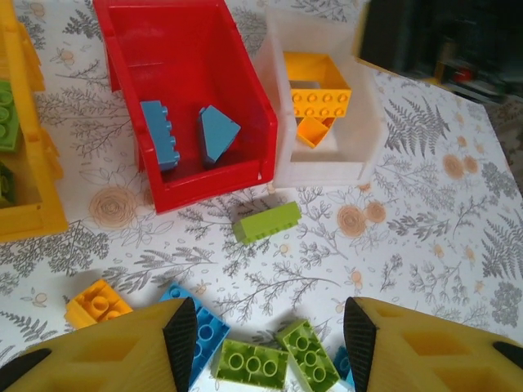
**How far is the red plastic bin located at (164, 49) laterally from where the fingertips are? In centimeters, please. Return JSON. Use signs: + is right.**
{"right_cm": -10.8}

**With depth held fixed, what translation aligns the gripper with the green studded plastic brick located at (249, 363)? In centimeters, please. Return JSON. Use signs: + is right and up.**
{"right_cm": -1.5, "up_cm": -18.2}

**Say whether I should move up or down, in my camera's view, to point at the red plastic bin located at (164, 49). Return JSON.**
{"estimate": "up"}

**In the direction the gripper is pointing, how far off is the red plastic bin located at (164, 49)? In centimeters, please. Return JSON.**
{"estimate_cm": 29.4}

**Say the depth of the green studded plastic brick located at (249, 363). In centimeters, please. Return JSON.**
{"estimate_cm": 27.8}

